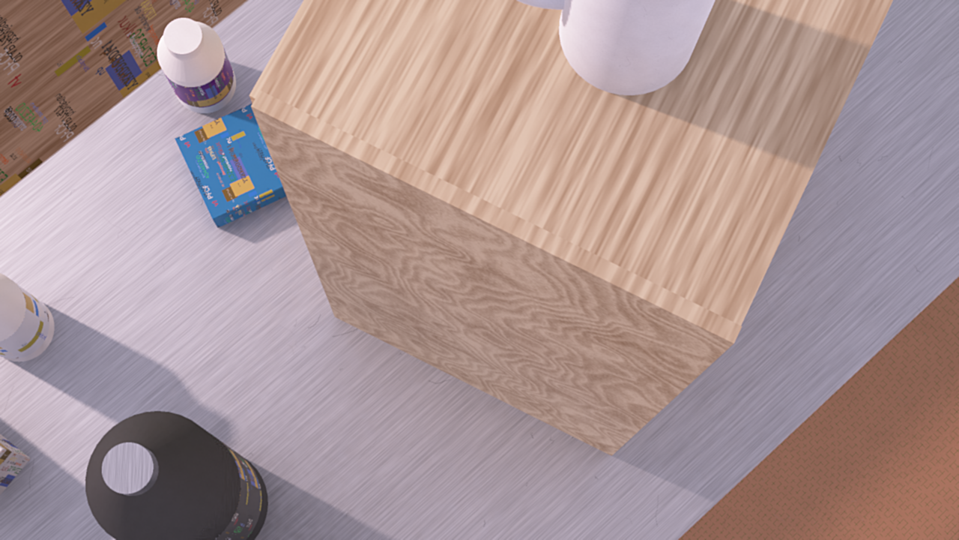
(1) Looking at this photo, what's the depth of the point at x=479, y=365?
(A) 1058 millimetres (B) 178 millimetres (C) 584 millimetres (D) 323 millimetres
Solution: (A)
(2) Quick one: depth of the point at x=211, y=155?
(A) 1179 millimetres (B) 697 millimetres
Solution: (A)
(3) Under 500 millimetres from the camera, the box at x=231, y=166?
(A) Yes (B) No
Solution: (B)
